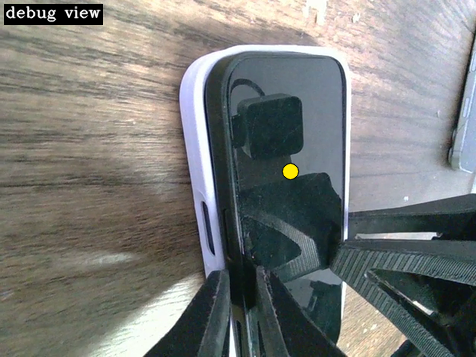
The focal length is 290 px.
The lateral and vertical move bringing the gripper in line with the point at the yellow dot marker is 1.7 centimeters to the right and 3.2 centimeters up.
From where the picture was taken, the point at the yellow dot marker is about 10.2 centimeters away.
